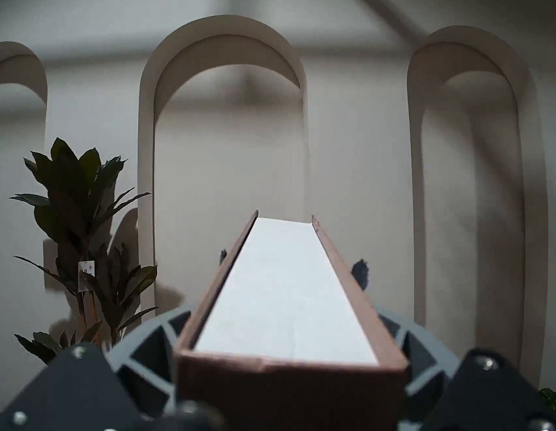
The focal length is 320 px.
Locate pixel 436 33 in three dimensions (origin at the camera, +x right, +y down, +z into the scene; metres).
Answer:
(0.827, -0.950, 1.515)

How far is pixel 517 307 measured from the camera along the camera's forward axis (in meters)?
1.673

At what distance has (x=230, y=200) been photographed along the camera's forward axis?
1645 millimetres

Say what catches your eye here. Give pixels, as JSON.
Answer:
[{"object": "brown-covered book", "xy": [287, 294]}]

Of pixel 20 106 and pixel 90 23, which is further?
pixel 20 106

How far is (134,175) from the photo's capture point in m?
1.444

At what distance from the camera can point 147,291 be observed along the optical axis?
5.108 ft

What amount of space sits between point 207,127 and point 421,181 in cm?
118.1

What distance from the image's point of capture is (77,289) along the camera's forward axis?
4.100 feet

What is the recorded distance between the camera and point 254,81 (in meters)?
1.651

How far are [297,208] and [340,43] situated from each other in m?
0.838

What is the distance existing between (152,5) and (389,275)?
5.752ft

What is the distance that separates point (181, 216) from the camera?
5.383 feet

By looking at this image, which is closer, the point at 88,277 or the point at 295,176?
the point at 88,277

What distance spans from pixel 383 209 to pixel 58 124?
161.6 centimetres

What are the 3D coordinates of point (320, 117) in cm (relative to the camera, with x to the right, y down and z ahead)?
(19.8, -45.7, 146.7)

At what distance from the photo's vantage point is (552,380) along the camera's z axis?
4.862 feet

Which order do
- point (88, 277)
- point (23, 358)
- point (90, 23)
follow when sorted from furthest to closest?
point (23, 358)
point (90, 23)
point (88, 277)
